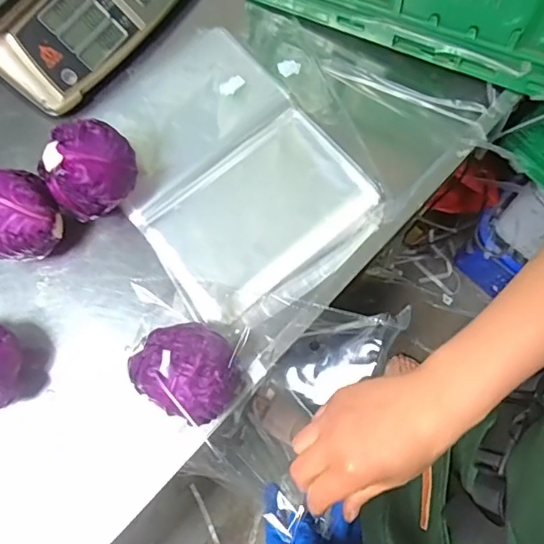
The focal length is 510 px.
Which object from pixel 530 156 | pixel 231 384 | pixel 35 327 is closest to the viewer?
pixel 231 384

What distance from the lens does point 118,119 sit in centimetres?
67.0

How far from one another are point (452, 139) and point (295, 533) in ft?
1.771

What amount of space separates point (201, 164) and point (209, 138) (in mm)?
39

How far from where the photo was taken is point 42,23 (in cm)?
63.4

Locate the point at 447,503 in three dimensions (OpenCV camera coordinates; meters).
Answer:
(0.138, 0.182, 0.398)

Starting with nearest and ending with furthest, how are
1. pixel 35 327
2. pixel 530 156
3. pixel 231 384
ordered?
pixel 231 384
pixel 35 327
pixel 530 156

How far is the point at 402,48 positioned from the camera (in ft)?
2.219

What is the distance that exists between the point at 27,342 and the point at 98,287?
0.348ft

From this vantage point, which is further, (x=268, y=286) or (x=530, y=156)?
(x=530, y=156)

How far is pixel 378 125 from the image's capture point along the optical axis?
891 millimetres

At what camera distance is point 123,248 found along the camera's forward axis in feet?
2.109

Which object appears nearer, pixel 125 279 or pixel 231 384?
pixel 231 384

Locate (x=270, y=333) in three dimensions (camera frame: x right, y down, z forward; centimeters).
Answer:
(-0.1, 7.2, 59.3)

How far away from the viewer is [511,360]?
0.349 metres

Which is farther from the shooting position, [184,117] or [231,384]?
[184,117]

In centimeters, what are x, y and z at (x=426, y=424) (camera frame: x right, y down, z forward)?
(10.7, 10.5, 34.8)

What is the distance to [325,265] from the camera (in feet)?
2.051

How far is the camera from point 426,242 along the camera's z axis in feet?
4.600

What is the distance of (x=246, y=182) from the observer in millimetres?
660

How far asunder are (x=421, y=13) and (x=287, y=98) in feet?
0.621

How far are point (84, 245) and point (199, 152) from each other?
19.0 centimetres

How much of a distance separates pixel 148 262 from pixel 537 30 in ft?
1.719
